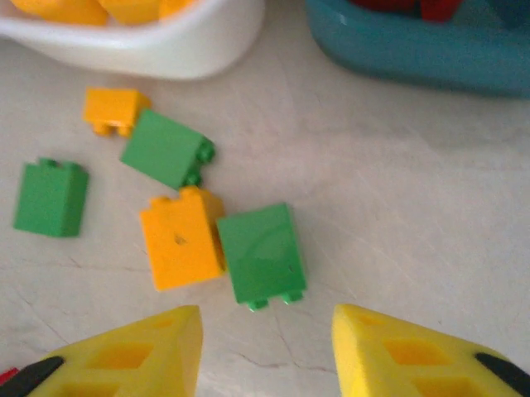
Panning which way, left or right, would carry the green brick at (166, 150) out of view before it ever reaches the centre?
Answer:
right
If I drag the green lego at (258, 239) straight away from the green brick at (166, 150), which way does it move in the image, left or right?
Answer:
right
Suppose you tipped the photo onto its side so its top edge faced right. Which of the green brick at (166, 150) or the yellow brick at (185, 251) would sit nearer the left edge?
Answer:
the yellow brick
